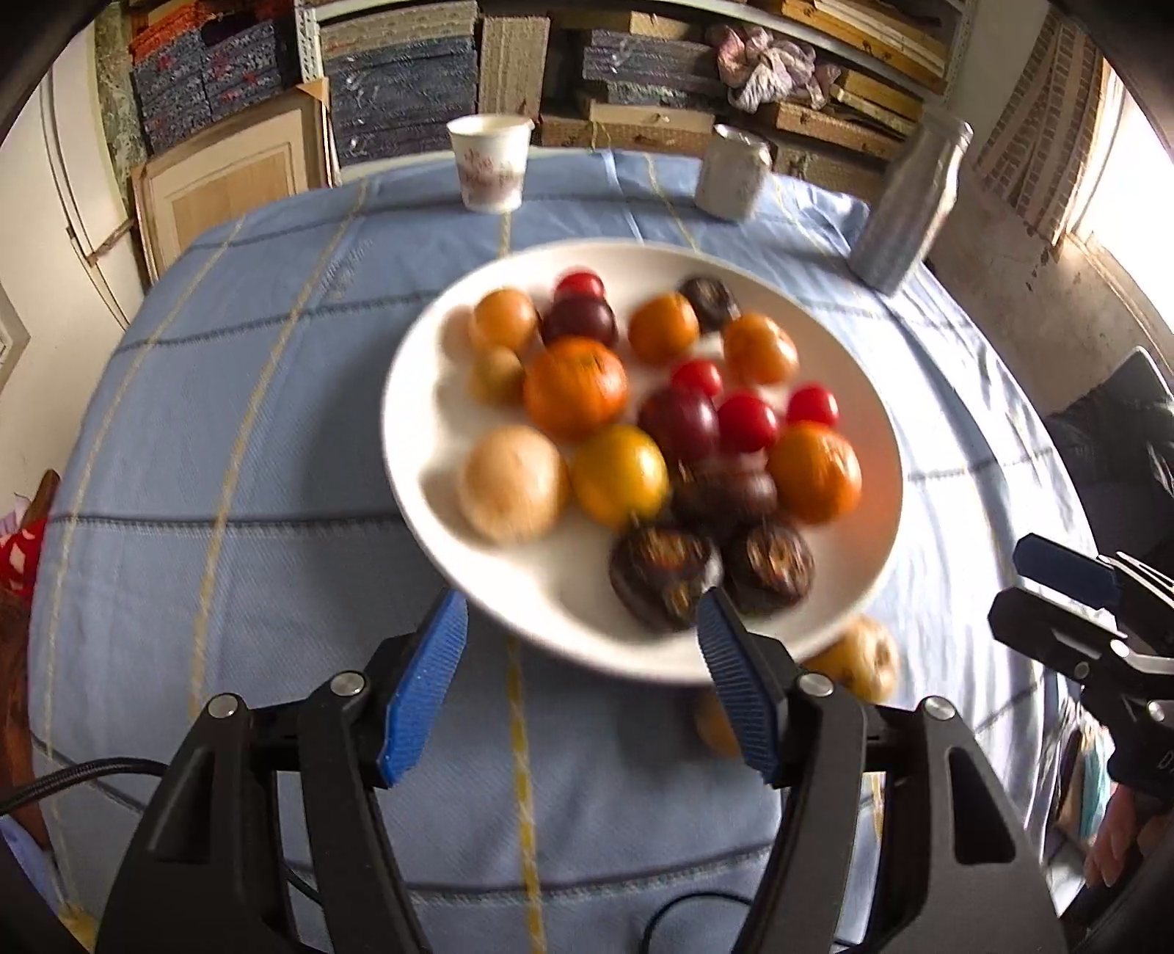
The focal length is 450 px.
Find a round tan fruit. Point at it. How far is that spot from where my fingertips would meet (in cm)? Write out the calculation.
Where the fingertips would meet: pixel (580, 602), depth ~ 13.1 cm
Round tan fruit: pixel (511, 485), depth ~ 16.1 cm
Forward = object depth - fingertip depth = 16.1 - 13.1 = 3.0 cm
Right of the fingertips ~ -2.4 cm
Down from the fingertips ~ -3.4 cm
Distance = sqrt(forward**2 + right**2 + down**2) = sqrt(3.0**2 + (-2.4)**2 + (-3.4)**2) = 5.1 cm
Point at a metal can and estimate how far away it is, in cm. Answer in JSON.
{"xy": [735, 166], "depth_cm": 31.8}
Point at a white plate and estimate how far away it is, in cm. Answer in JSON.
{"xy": [548, 588], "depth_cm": 16.8}
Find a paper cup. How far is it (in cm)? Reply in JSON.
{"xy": [491, 147], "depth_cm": 28.4}
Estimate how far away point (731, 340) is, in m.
0.221
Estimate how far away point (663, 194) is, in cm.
39.1
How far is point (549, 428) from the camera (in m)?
0.193
